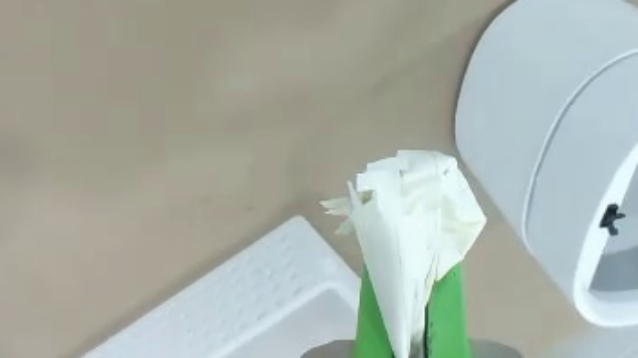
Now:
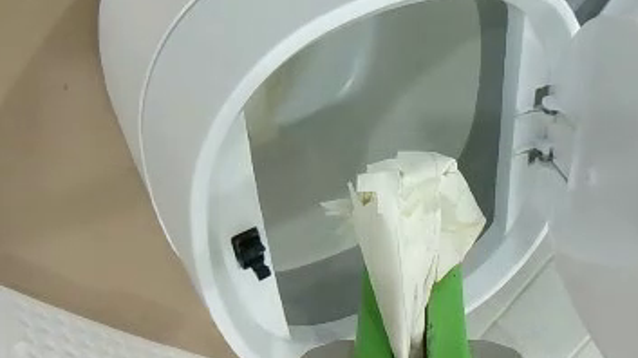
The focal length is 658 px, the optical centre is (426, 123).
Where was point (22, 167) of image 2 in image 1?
[368, 130]
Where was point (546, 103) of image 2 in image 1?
out of view
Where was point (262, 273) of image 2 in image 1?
[612, 233]
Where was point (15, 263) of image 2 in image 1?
[318, 201]
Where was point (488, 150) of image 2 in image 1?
out of view
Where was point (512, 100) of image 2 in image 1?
out of view
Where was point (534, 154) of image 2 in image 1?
out of view
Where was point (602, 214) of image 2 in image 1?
out of view
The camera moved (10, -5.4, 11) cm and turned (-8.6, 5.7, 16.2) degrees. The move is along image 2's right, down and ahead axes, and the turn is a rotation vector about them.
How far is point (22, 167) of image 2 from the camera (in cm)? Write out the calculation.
Match in image 1: (368, 130)
Lens distortion: too large to triangulate
Depth: about 24.4 cm
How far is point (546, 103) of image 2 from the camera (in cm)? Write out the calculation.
Match in image 1: out of view, so can't triangulate
Depth: about 21.0 cm
